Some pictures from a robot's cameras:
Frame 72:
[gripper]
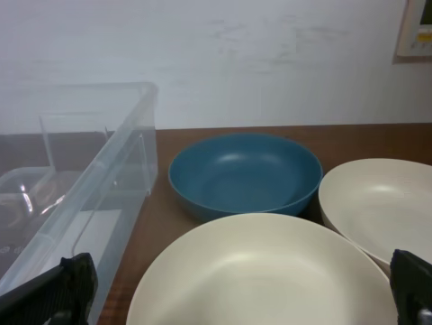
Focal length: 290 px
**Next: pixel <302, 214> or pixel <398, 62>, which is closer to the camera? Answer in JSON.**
{"value": "pixel <302, 214>"}

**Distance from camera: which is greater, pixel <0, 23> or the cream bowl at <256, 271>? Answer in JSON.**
{"value": "pixel <0, 23>"}

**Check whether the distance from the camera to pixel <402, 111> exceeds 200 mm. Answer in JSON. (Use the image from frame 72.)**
{"value": true}

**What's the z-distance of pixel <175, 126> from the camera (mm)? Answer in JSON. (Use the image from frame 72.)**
{"value_mm": 633}

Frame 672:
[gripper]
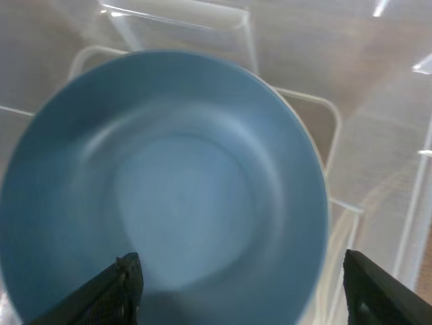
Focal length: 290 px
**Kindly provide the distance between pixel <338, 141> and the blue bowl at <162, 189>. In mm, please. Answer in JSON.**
{"value_mm": 146}

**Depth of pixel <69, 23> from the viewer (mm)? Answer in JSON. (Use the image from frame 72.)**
{"value_mm": 540}

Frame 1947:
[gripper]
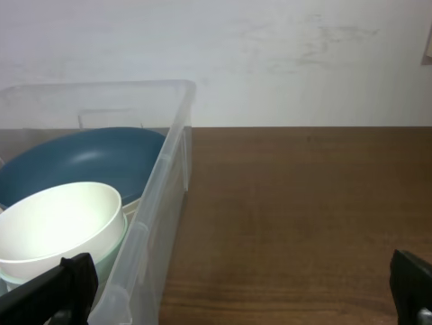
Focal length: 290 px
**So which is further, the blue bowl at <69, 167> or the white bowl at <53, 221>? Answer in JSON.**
{"value": "blue bowl"}

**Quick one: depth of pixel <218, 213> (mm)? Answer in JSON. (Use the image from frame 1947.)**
{"value_mm": 381}

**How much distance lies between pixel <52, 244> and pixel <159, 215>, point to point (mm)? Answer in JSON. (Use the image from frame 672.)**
{"value_mm": 78}

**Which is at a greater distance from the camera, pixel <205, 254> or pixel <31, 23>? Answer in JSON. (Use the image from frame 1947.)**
{"value": "pixel <31, 23>"}

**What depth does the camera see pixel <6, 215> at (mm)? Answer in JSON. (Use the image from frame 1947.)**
{"value_mm": 201}

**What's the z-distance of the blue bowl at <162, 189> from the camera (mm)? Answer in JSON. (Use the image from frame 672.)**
{"value_mm": 223}

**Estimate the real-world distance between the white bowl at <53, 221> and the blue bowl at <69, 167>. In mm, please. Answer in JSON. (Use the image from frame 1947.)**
{"value_mm": 234}

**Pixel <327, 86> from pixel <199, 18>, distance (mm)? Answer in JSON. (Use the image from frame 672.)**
{"value_mm": 129}

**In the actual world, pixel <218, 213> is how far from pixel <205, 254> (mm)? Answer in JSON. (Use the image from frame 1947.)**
{"value_mm": 69}

